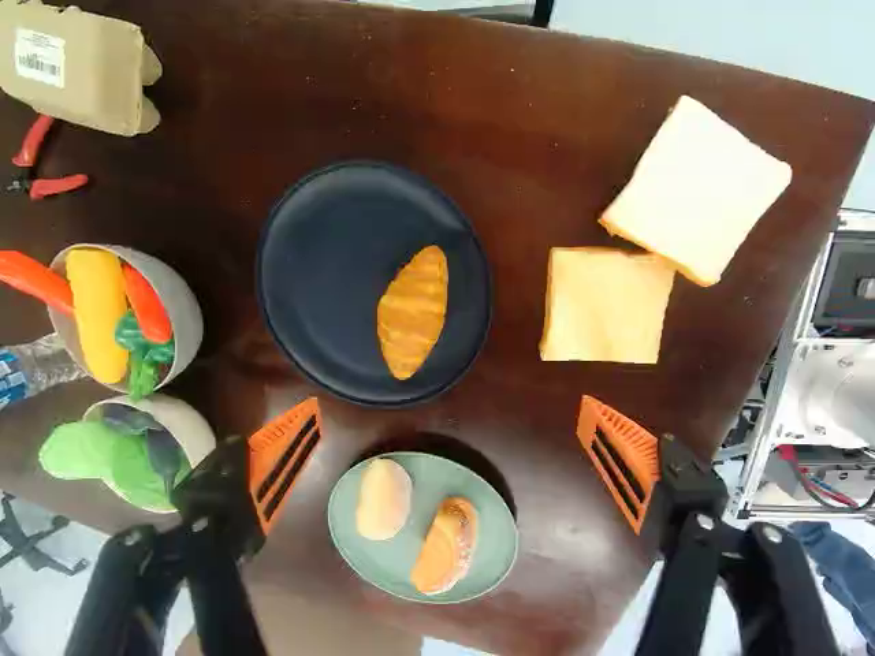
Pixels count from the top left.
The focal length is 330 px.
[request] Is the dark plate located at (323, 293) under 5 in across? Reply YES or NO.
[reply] NO
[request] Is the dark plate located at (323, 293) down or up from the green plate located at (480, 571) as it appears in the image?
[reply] Up
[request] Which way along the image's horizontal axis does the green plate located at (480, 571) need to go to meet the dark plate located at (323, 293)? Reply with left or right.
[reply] Left
